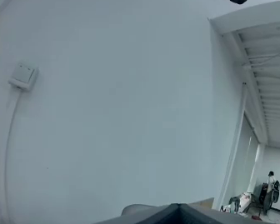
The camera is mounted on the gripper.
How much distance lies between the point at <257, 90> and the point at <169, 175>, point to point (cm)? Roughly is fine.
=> 213 centimeters
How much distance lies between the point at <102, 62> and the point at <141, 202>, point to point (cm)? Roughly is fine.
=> 72 centimeters
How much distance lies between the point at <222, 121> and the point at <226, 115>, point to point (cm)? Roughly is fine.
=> 11 centimeters
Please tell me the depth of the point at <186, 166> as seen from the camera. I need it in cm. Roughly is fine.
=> 80 centimeters
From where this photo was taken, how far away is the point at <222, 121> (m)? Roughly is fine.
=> 1.11 meters
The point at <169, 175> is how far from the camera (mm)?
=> 705 millimeters
